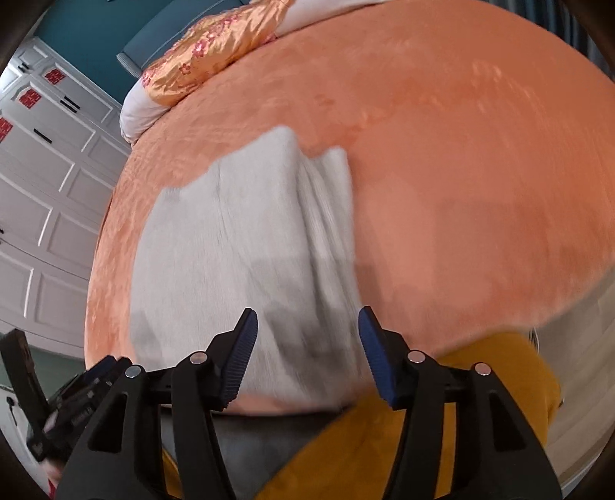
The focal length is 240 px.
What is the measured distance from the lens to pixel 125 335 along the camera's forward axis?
12.55 inches

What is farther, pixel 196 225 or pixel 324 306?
pixel 196 225

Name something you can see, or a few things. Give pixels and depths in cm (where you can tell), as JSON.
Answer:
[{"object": "garment", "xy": [238, 250], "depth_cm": 18.2}, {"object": "golden flowered pillow", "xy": [208, 50]}]

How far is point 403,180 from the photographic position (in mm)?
195

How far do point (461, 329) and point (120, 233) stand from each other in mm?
719

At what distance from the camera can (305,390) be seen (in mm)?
138

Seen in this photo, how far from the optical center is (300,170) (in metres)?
0.19

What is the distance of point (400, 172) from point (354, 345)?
0.16 metres

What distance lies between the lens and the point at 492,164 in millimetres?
157

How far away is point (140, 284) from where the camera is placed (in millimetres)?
229

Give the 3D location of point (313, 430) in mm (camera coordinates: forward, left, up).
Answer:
(151, -5, -145)

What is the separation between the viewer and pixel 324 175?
206 mm

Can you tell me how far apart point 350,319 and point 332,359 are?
0.101ft

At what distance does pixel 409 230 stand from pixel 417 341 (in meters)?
0.09

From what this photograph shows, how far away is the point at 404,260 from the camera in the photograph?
0.561ft

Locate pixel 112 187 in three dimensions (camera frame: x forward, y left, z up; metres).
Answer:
(1.243, 1.421, 0.458)

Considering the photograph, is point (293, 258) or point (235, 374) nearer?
point (235, 374)

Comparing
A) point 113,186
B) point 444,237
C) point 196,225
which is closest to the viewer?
point 444,237
